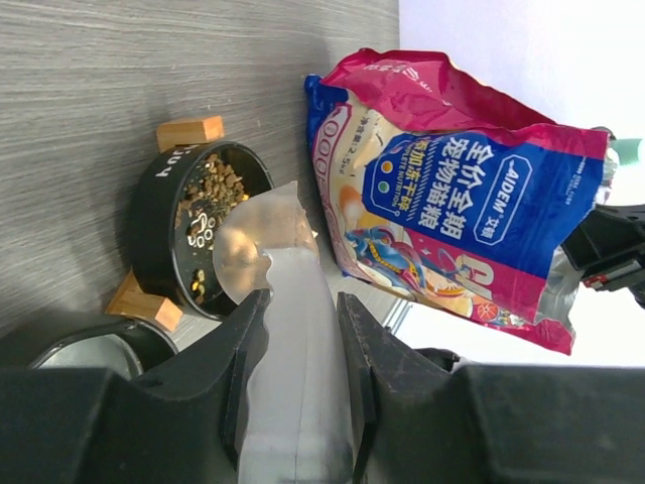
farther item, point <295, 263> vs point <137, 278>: Point <137, 278>.
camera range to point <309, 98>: 51.3 cm.
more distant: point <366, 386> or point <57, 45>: Point <57, 45>.
